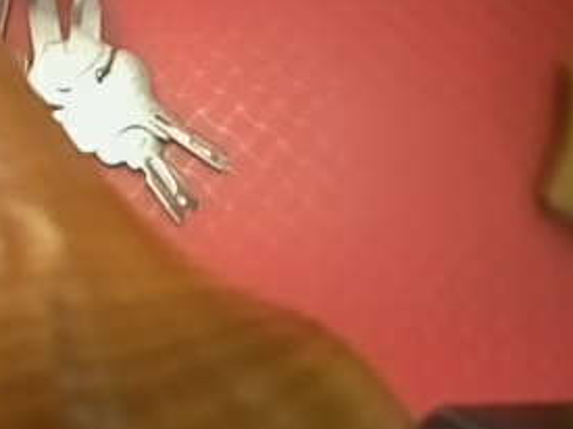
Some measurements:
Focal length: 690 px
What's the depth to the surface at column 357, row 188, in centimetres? 22.0
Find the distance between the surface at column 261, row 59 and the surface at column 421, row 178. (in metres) 0.062
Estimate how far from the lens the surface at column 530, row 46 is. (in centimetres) 23.4
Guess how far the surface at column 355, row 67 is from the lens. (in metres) 0.223
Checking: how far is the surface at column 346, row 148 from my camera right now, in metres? 0.220
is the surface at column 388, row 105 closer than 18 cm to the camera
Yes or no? No.
